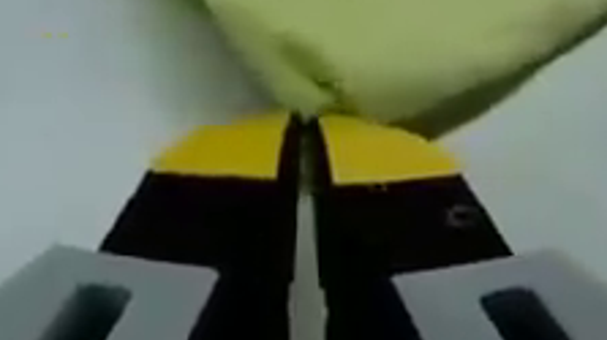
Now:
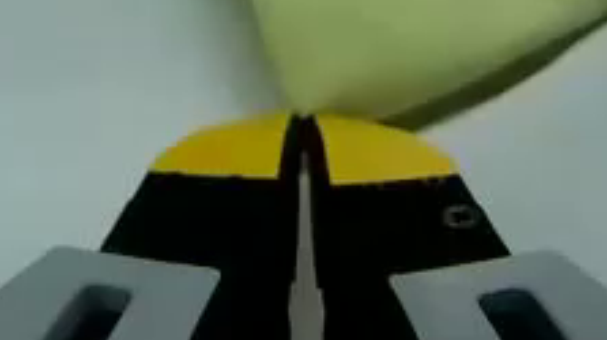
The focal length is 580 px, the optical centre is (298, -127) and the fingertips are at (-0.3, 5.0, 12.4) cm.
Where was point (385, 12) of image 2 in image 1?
[342, 32]
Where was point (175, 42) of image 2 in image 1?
[122, 56]
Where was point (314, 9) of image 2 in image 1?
[272, 25]
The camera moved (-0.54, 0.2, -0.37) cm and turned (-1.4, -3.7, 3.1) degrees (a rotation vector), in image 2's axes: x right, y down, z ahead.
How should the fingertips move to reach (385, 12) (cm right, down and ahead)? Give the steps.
Same point in image 1: (342, 32)
Lens distortion: too large to triangulate
Depth ≈ 14.8 cm
Right of the camera = (x - centre x) × depth / focal length = (385 - 298) × 14.8 / 580 = 2.2 cm
Down from the camera = (y - centre y) × depth / focal length = (12 - (-127)) × 14.8 / 580 = 3.5 cm
Offset = (right, down, depth) - fingertips = (2.2, 3.5, 14.8) - (-0.3, 5.0, 12.4) = (2.5, -1.5, 2.4) cm
Between the fingers? no
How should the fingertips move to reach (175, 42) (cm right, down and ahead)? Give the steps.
Same point in image 1: (122, 56)
Lens distortion: too large to triangulate
Depth ≈ 14.3 cm
Right of the camera ≈ -3.2 cm
Down from the camera ≈ 4.4 cm
Offset = (right, down, depth) - fingertips = (-3.2, 4.4, 14.3) - (-0.3, 5.0, 12.4) = (-2.9, -0.6, 1.9) cm
Between the fingers? no
